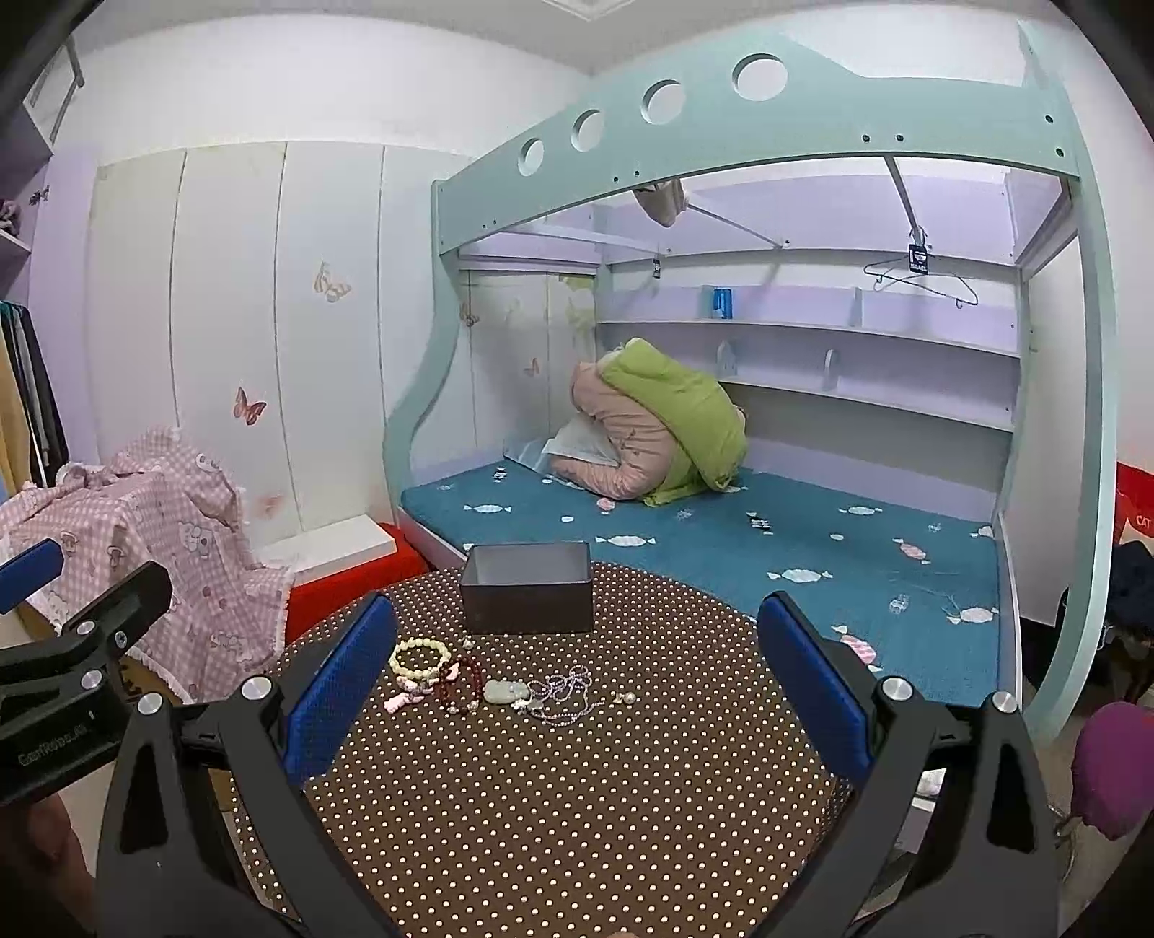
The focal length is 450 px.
Q1. Relative to the small pink charm at pixel x=399, y=700, is steering to the left a move toward or away from it?
A1. toward

Q2. In an unaltered print of this photo, which half, right or left, should you tell a friend to check for the small pink charm at pixel x=399, y=700?
A2. left

